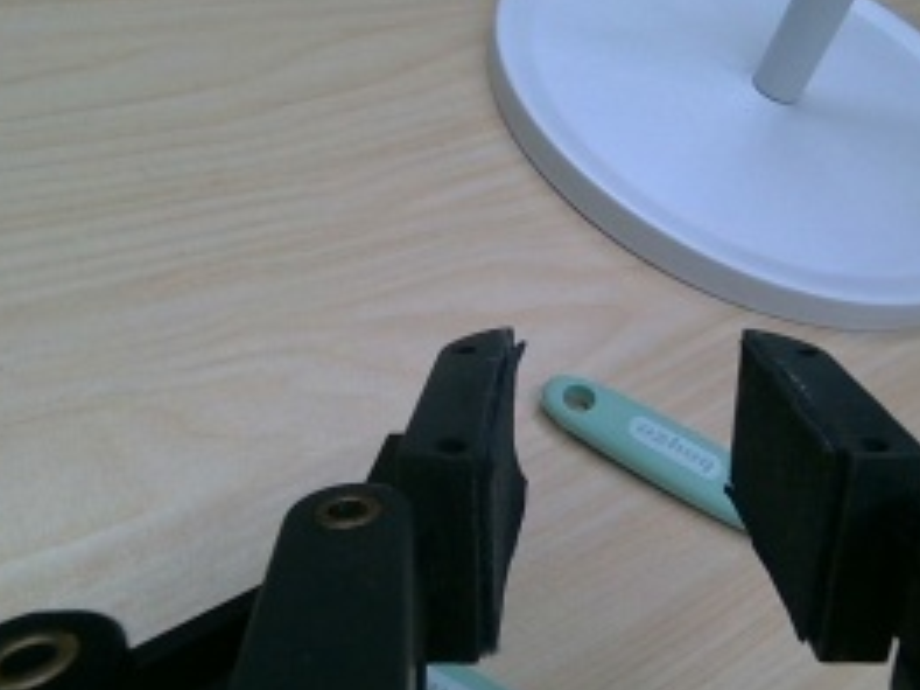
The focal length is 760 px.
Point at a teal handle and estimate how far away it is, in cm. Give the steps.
Position in the image: (624, 429)
Edges: (635, 469), (664, 417)
Apparent span = √((664 - 635)² + (469 - 417)²) = 60 px
Real span ≈ 1.5 cm
Depth = focal length · real span / apparent span = 760 · 1.5 / 60 = 19.0 cm
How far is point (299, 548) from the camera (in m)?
0.07
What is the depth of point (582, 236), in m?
0.23
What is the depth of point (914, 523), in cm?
7.9
